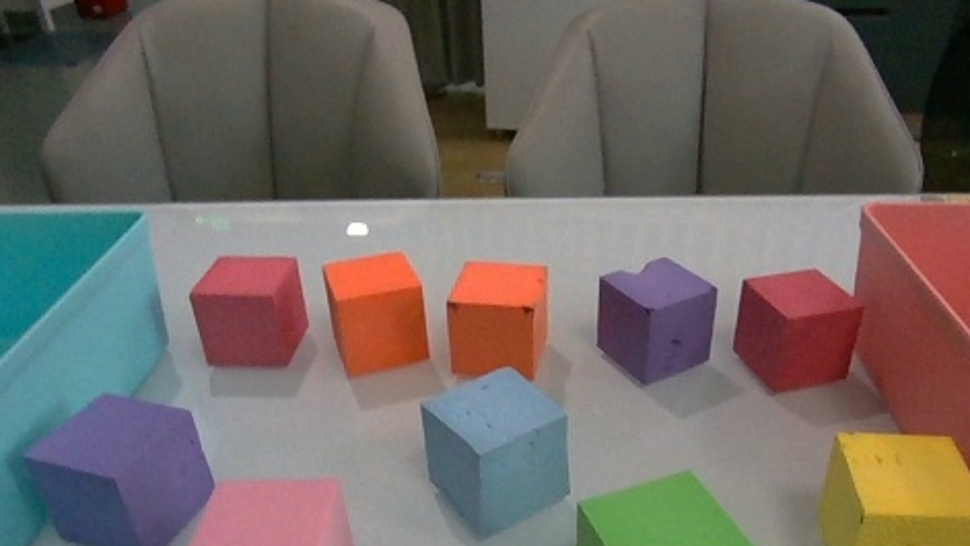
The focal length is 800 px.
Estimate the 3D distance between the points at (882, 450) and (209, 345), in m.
0.449
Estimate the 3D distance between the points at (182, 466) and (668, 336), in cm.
31.8
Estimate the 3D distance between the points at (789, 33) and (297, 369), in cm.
77.8
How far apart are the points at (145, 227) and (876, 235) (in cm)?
49.2
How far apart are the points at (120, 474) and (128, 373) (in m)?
0.181
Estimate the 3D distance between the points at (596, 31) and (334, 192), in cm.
37.7
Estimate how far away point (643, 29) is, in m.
0.916
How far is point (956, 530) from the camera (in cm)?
38.0
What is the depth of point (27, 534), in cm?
43.8
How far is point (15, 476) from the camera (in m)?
0.408
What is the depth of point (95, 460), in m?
0.406
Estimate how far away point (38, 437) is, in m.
0.417
